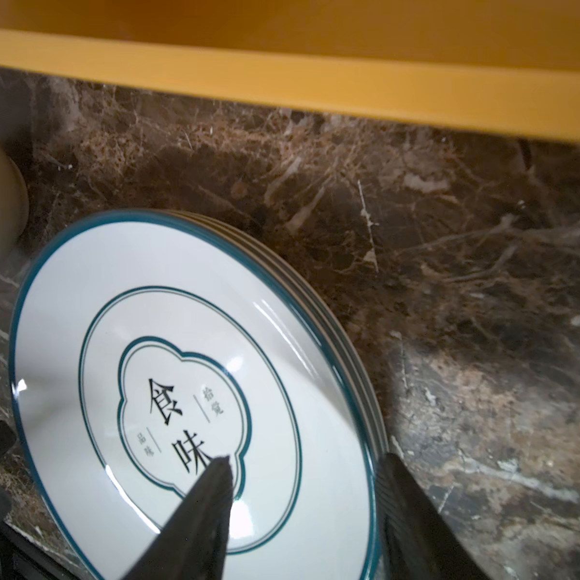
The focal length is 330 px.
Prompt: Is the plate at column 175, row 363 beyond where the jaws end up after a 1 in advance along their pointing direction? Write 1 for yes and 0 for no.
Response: 1

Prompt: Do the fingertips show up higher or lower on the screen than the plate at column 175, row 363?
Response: Lower

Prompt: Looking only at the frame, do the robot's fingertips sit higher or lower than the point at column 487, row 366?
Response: Lower

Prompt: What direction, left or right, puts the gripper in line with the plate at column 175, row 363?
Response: Left

